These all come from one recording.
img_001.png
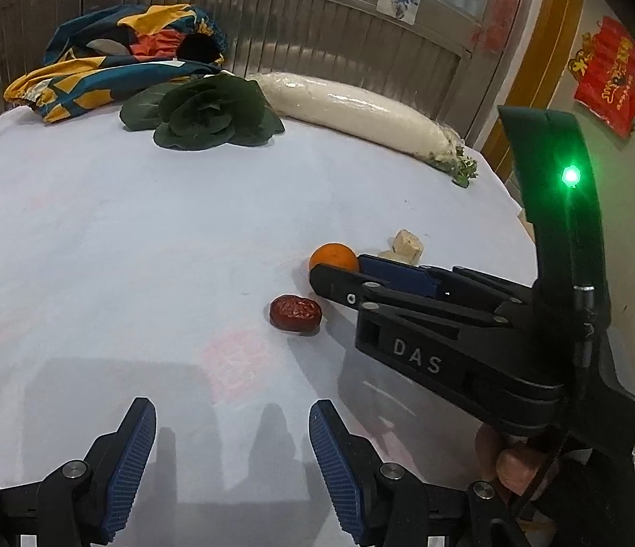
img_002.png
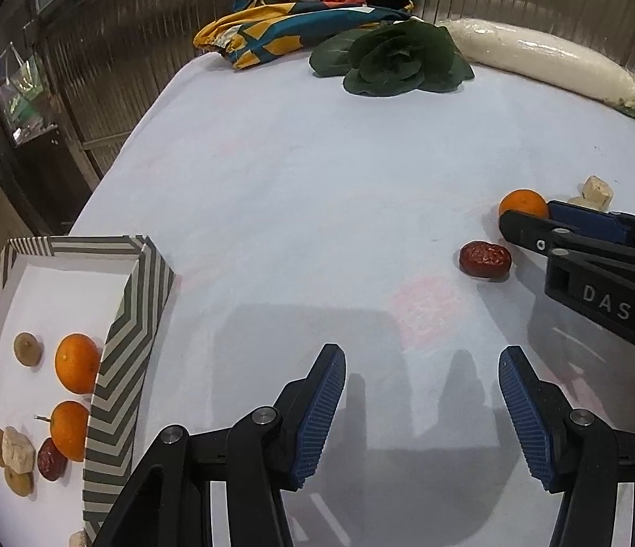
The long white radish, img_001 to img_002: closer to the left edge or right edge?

right edge

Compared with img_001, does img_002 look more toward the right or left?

left

